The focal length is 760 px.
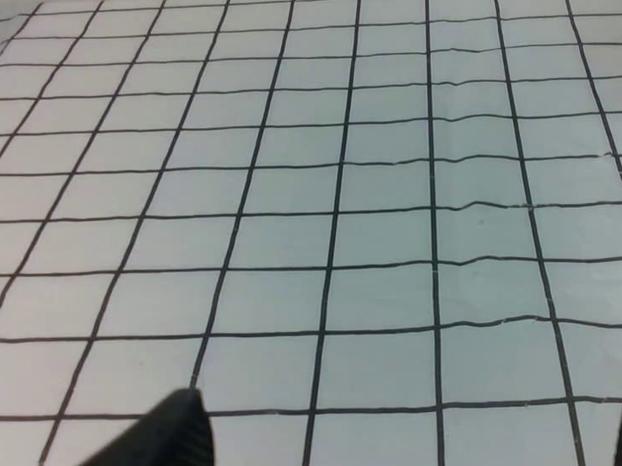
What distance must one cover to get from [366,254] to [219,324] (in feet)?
0.236

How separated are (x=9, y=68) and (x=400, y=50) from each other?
0.245m

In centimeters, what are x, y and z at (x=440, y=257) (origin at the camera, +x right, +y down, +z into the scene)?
(5.7, 1.1, 33.4)

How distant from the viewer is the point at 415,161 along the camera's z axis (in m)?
0.391

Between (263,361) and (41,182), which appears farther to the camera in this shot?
(41,182)

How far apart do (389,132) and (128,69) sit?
0.589 ft

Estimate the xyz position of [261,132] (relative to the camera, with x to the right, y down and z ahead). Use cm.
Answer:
(-2.7, -5.5, 42.6)

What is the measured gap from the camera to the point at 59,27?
0.548 meters

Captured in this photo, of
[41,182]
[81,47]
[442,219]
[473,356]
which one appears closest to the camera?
[473,356]

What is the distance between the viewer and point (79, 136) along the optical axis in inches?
17.30

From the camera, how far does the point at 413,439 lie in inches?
10.44

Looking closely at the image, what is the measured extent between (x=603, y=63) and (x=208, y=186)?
246mm

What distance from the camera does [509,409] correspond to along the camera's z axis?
0.885 feet

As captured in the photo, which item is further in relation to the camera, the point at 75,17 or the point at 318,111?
the point at 75,17

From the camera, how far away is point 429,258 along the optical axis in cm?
33.5

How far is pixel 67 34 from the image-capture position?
0.538 m

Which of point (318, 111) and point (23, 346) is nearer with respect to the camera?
point (23, 346)

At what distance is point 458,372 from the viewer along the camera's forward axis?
285mm

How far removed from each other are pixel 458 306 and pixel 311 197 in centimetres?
10.2

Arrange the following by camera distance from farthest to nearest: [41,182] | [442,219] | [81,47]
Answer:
1. [81,47]
2. [41,182]
3. [442,219]

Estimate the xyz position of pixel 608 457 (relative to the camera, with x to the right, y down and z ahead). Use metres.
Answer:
(0.101, 0.077, 0.250)

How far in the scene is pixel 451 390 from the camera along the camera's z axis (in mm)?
279

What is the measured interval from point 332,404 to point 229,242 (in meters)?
0.107
